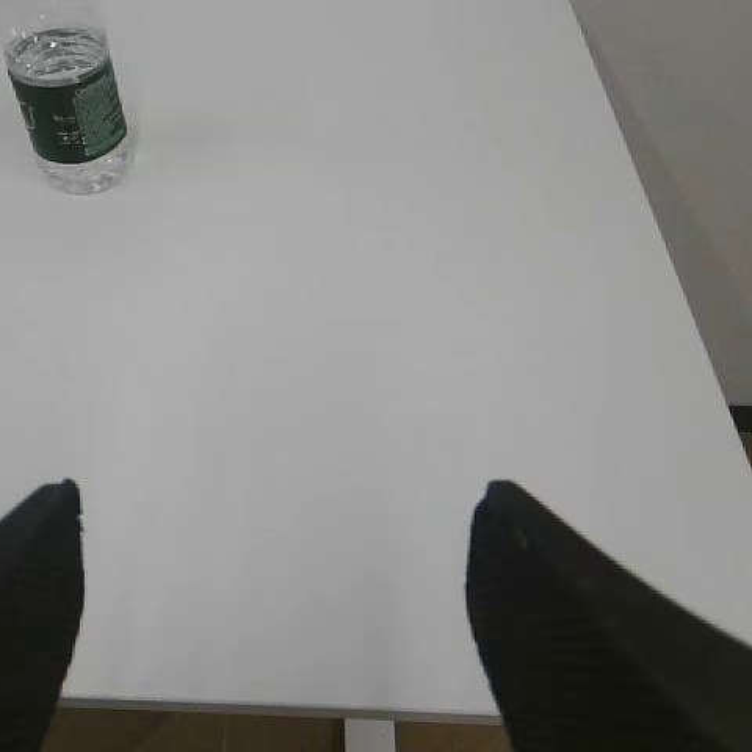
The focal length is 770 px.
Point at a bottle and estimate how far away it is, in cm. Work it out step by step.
Position in the image: (54, 39)
Edge pixels: (18, 102), (115, 80)
Span in the image = sqrt((115 - 18)^2 + (102 - 80)^2) = 99 px
Physical span ≈ 5.7 cm
Distance from the camera = focal length * physical span / span in the image = 770 * 5.7 / 99 = 44.3 cm
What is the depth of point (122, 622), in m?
0.325
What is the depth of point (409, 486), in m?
0.368
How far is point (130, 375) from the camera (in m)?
0.406
